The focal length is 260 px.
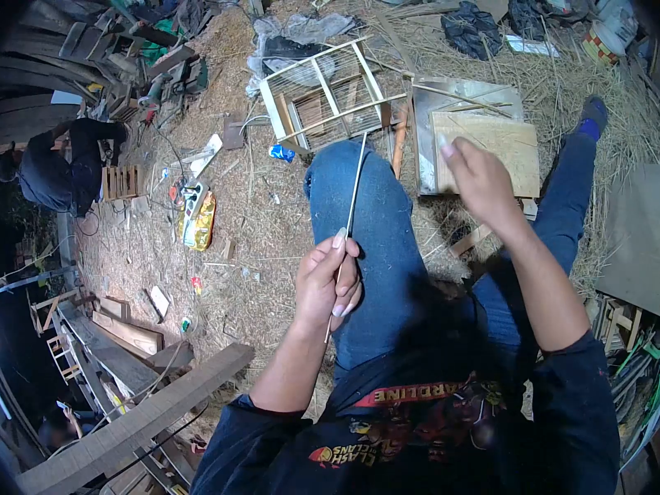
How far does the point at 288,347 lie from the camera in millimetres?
320

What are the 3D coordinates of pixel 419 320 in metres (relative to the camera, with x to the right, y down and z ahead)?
(0.146, 0.118, 0.385)

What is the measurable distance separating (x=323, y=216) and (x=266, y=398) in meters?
0.291

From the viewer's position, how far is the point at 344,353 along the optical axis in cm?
44.4

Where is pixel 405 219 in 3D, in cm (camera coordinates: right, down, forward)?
(10.4, -3.8, 34.1)

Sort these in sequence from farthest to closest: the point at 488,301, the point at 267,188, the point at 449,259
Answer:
the point at 267,188 > the point at 449,259 > the point at 488,301

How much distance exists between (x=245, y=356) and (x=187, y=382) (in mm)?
262

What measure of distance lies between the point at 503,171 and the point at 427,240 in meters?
0.501

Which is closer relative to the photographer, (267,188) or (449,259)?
(449,259)

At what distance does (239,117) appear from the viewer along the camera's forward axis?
2.874 feet

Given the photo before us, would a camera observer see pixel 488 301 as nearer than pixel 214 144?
Yes

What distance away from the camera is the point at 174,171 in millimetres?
1080

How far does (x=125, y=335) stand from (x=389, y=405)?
6.172ft

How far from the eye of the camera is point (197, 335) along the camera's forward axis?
1.139m

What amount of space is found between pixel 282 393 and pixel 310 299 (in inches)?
6.88

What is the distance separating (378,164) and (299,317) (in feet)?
0.712

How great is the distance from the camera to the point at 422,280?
404 millimetres

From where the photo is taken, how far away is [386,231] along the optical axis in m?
0.323

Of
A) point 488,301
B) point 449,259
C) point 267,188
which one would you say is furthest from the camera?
point 267,188

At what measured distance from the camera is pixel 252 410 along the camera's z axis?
1.112ft

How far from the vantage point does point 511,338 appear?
353 mm

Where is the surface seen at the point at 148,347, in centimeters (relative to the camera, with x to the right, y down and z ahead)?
(-117.9, 63.2, 123.9)
